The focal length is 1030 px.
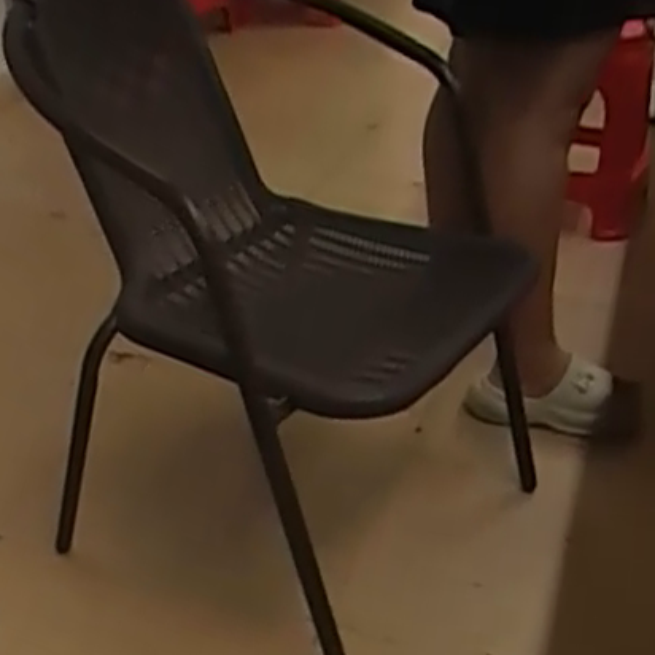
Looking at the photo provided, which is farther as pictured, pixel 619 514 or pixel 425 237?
pixel 619 514

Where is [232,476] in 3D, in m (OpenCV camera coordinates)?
(-0.173, 0.272, 1.867)

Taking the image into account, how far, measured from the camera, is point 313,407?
1.035 meters

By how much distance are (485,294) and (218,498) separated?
0.790m

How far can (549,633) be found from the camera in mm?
1781

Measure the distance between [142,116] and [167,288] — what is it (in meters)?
0.230

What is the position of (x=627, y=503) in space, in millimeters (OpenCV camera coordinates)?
(494, 290, 1691)

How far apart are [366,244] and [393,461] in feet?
1.664

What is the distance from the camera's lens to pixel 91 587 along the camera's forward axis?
1353mm

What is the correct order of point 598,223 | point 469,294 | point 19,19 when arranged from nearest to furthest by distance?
point 19,19 < point 469,294 < point 598,223

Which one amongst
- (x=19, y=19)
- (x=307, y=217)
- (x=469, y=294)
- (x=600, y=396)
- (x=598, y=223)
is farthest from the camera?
(x=598, y=223)

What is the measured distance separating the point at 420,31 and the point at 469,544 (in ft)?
2.774

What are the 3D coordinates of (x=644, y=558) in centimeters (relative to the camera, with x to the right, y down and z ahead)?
(53.0, 38.7, 171.0)

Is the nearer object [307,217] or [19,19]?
[19,19]

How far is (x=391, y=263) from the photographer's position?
135.6 centimetres

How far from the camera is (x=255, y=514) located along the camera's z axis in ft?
6.075

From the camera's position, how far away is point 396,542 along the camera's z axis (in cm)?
180.9

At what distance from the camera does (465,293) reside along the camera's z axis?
4.236 ft

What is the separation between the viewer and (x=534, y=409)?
5.577ft

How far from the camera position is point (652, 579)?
1.714m

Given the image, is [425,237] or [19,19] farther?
[425,237]

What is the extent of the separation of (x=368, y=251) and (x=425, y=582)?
2.388ft

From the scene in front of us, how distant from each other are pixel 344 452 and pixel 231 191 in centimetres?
58.9
